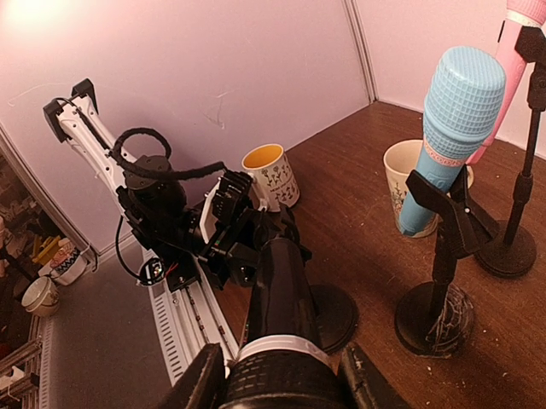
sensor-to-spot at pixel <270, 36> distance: 27 inches
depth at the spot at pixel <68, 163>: 23 inches
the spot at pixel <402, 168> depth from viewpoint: 17 inches
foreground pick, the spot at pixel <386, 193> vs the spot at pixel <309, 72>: The spot at pixel <386, 193>
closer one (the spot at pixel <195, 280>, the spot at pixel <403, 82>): The spot at pixel <195, 280>
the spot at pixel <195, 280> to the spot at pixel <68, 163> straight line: 17 inches
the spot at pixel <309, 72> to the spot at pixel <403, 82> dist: 11 inches
